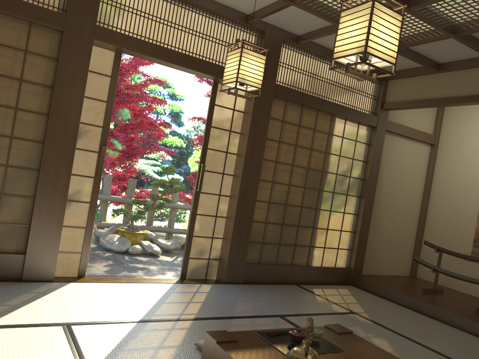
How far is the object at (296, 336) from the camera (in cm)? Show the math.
Edge pixels: (288, 334), (305, 334)
Actual span ~ 9.4 cm
Span in pixels = 305 - 288 = 17 px
Focal length ~ 410 px
Distance = focal length * actual span / span in pixels = 410 * 9.4 / 17 = 226.7 cm
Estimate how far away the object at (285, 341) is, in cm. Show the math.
Edge pixels: (258, 335), (343, 350)
Actual span ~ 48.4 cm
Span in pixels = sqrt((343 - 258)**2 + (350 - 335)**2) = 86 px
Distance = focal length * actual span / span in pixels = 410 * 48.4 / 86 = 230.7 cm
